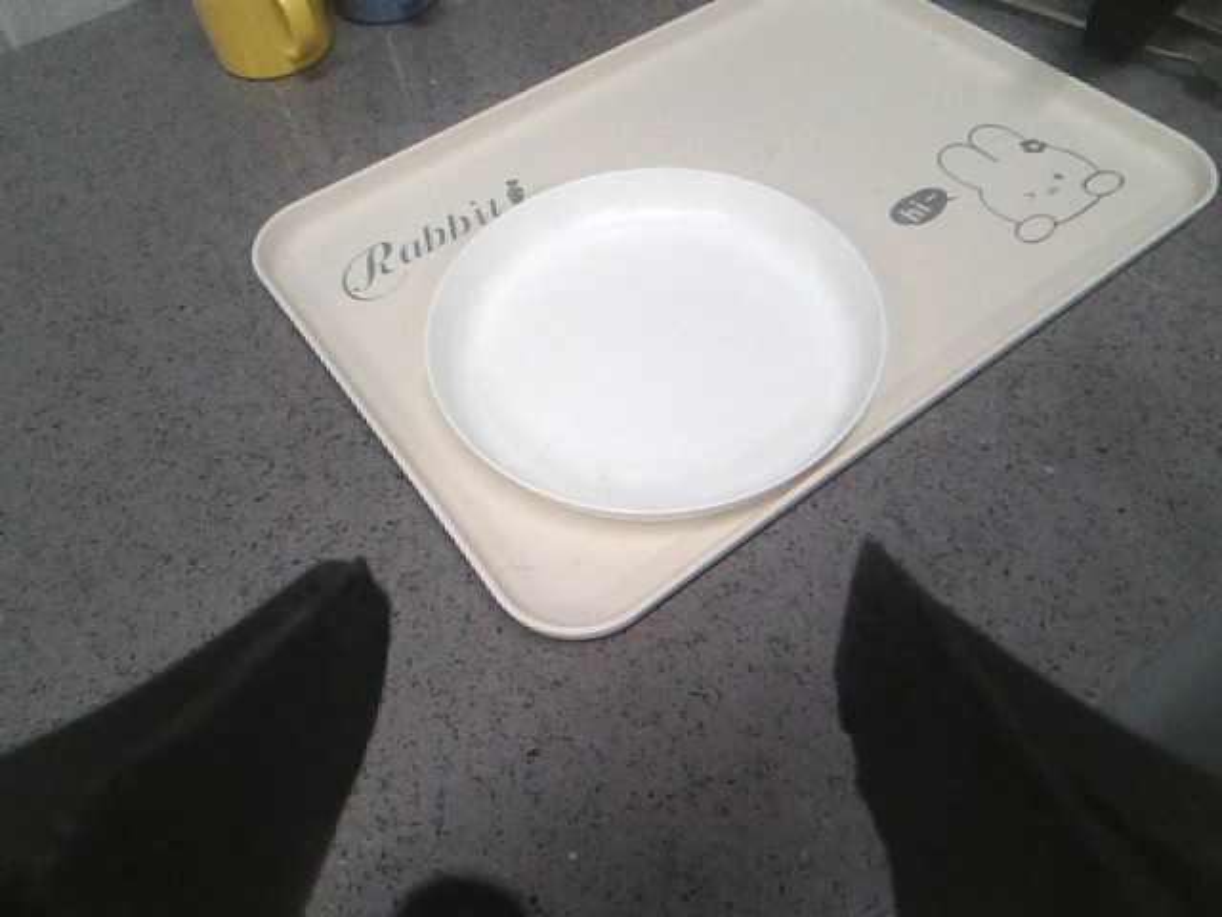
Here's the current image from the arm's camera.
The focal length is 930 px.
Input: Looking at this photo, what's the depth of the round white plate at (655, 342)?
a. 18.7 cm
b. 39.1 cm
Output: b
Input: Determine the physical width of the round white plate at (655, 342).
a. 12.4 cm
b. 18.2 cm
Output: b
